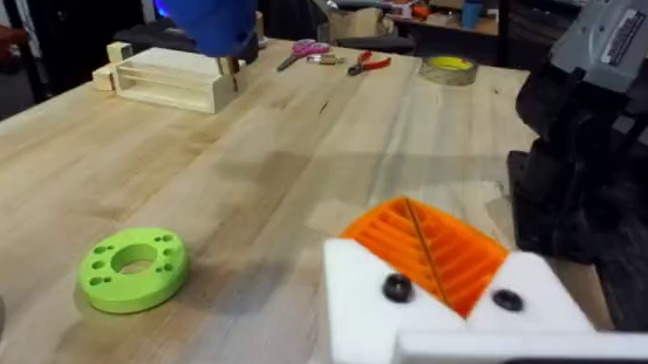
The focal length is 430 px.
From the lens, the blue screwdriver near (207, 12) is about 7.6 in away.
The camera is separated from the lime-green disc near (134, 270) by 14.5 in.
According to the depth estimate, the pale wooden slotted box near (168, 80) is 26.2 in from the camera.
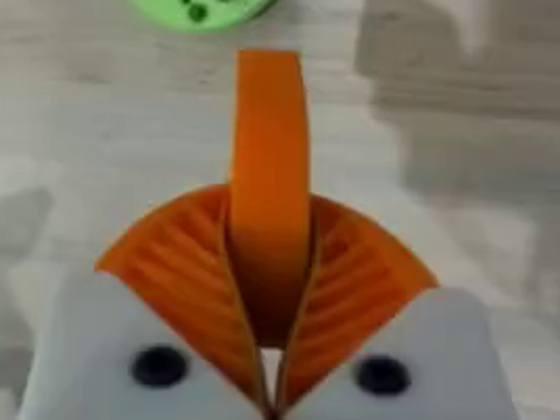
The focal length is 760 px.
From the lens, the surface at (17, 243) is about 17.7 in away.
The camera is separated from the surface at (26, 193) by 17.1 in.
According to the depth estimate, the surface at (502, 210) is 14.3 in from the camera.
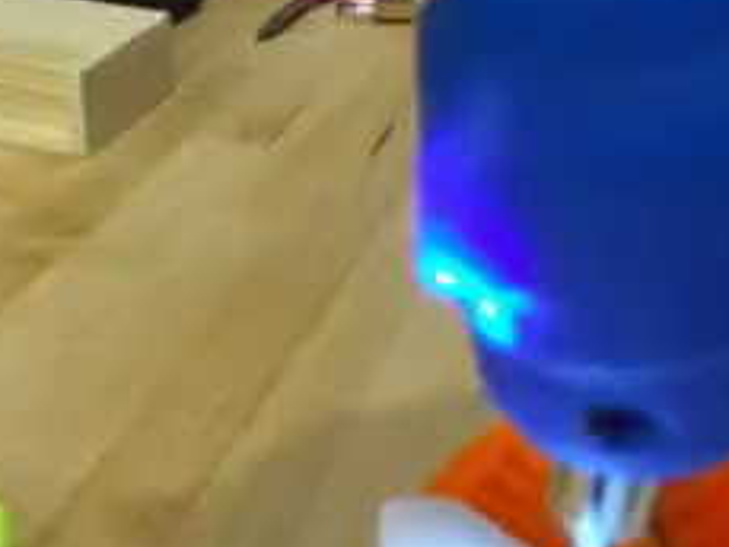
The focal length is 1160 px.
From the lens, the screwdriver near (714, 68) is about 3.8 in away.
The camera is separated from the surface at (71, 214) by 23.6 in.
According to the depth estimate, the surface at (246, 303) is 21.0 in from the camera.
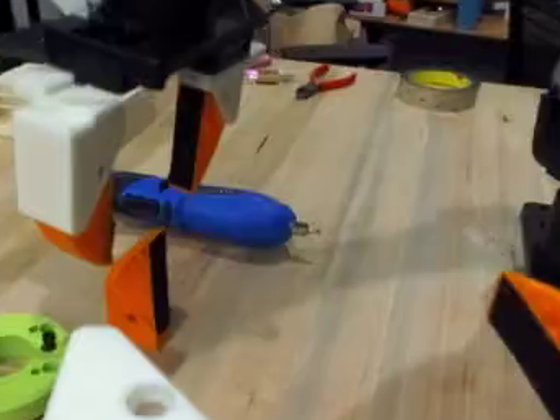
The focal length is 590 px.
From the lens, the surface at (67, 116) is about 9.8 in away.
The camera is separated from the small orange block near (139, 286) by 14.2 in.
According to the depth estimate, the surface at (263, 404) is 14.2 in from the camera.
